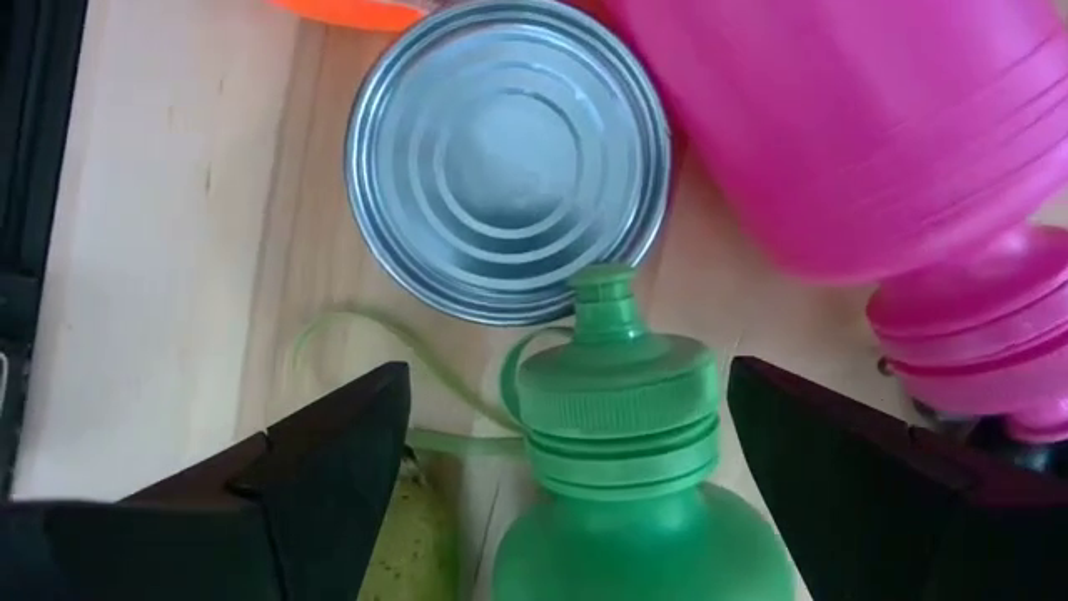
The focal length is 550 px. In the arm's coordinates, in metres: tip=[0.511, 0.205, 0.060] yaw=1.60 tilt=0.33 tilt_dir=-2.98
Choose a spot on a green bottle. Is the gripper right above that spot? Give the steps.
Green bottle: at (626, 451)
Spot straight below the gripper: (584, 387)
Error right in the picture ≈ 0.010 m
Error up in the picture ≈ -0.013 m
Picture right, in the arm's axes = (cos(yaw), sin(yaw)) = (cos(1.60), sin(1.60)) = (-0.029, 1.000)
Picture up, in the arm's axes = (-sin(yaw), cos(yaw)) = (-1.000, -0.029)
Move = error right · picture right + error up · picture up = 0.010 · (-0.029, 1.000) + (-0.013) · (-1.000, -0.029) = (0.013, 0.010) m
Goal = tip + move = (0.511, 0.205) + (0.013, 0.010) = (0.524, 0.215) m
Length of the move = √(0.013² + 0.010²) = 0.016 m
Lined up (within 0.02 m)? 0.016 < 0.02, so yes
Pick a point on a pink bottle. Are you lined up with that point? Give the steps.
Pink bottle: at (868, 134)
Spot straight below the gripper: (584, 387)
Error right in the picture ≈ 0.060 m
Error up in the picture ≈ 0.053 m
Picture right, in the arm's axes = (cos(yaw), sin(yaw)) = (cos(1.60), sin(1.60)) = (-0.029, 1.000)
Picture up, in the arm's axes = (-sin(yaw), cos(yaw)) = (-1.000, -0.029)
Move = error right · picture right + error up · picture up = 0.060 · (-0.029, 1.000) + 0.053 · (-1.000, -0.029) = (-0.055, 0.058) m
Goal = tip + move = (0.511, 0.205) + (-0.055, 0.058) = (0.456, 0.263) m
Length of the move = √((-0.055)² + 0.058²) = 0.080 m
Lined up (within 0.02 m)? 0.080 ≥ 0.02, so no
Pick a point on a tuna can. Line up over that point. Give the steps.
Tuna can: at (509, 159)
Spot straight below the gripper: (584, 387)
Error right in the picture ≈ -0.017 m
Error up in the picture ≈ 0.053 m
Picture right, in the arm's axes = (cos(yaw), sin(yaw)) = (cos(1.60), sin(1.60)) = (-0.029, 1.000)
Picture up, in the arm's axes = (-sin(yaw), cos(yaw)) = (-1.000, -0.029)
Move = error right · picture right + error up · picture up = -0.017 · (-0.029, 1.000) + 0.053 · (-1.000, -0.029) = (-0.053, -0.019) m
Goal = tip + move = (0.511, 0.205) + (-0.053, -0.019) = (0.458, 0.186) m
Length of the move = √((-0.053)² + (-0.019)²) = 0.056 m
Lined up already (within 0.02 m)? 0.056 ≥ 0.02, so no
